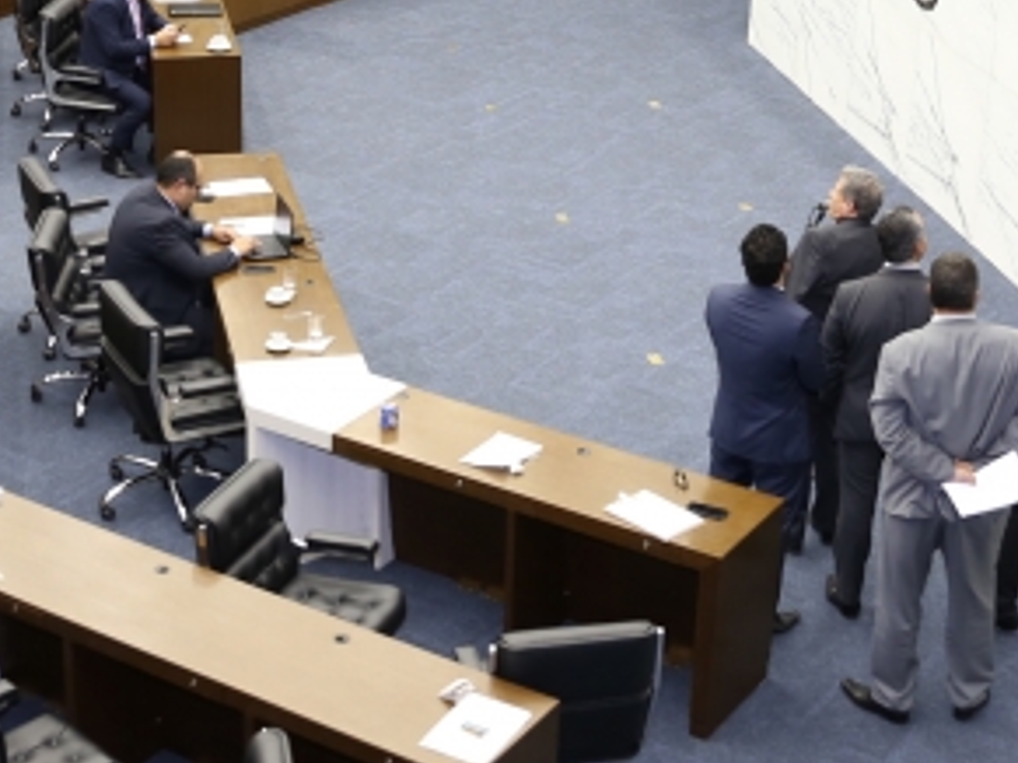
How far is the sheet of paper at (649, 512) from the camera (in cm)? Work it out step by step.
Edges: (604, 507), (705, 520)
Actual span ≈ 34.3 cm
Span in pixels = √((705 - 604)² + (520 - 507)²) = 102 px
Focal length ≈ 2110 px
Distance from the camera = focal length × actual span / span in pixels = 2110 × 34.3 / 102 = 709.5 cm
